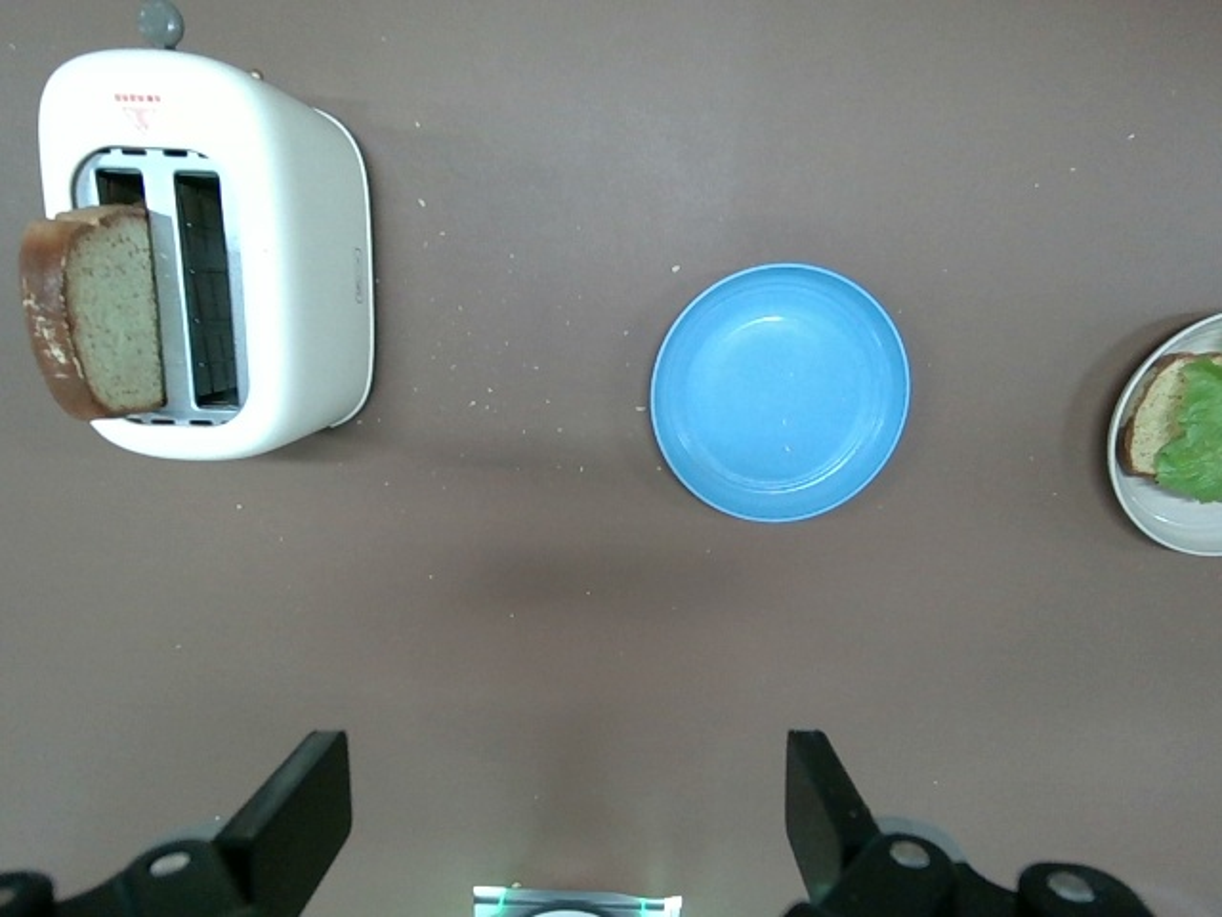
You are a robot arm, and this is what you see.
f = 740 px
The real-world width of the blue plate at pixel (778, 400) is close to twenty centimetres.
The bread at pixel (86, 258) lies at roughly thirty-five centimetres from the camera.
